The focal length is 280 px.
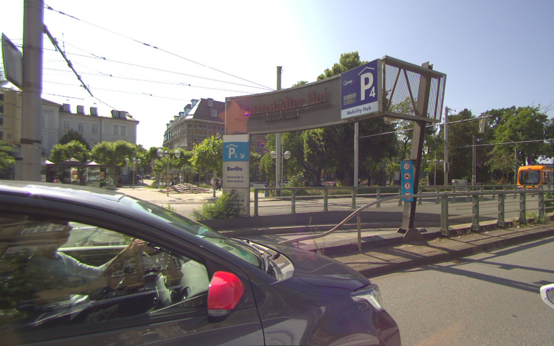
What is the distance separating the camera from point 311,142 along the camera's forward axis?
32190 mm

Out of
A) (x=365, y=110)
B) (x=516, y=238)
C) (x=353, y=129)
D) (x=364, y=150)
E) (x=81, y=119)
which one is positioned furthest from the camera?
(x=81, y=119)

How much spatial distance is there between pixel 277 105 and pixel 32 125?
593cm

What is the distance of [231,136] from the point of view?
9.03 metres

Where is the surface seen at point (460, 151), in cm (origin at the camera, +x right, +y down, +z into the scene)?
(2749, -342, 4303)

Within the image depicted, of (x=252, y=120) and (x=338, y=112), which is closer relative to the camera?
(x=338, y=112)

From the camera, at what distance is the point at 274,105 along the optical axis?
333 inches

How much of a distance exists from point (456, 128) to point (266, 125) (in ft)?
143

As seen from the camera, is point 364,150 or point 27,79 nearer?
point 27,79

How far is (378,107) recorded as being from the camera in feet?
19.7

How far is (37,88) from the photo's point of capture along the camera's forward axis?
6453 millimetres

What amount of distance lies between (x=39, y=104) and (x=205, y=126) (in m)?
69.5

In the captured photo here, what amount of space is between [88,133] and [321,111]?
67.7 m

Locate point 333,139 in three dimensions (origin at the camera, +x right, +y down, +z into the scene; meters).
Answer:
(5.77, -3.64, 30.22)

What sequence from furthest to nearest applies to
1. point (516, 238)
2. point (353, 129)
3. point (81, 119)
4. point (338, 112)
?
point (81, 119)
point (353, 129)
point (516, 238)
point (338, 112)

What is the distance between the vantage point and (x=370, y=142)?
31264mm

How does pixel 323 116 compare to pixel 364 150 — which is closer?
pixel 323 116

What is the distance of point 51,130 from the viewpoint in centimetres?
5610

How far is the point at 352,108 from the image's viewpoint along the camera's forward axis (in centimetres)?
655

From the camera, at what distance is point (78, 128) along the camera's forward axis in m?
59.3

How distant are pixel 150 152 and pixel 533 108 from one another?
73.9 metres

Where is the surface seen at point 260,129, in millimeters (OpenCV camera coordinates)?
(-552, -1350, 8695)

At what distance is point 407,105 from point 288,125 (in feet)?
10.4
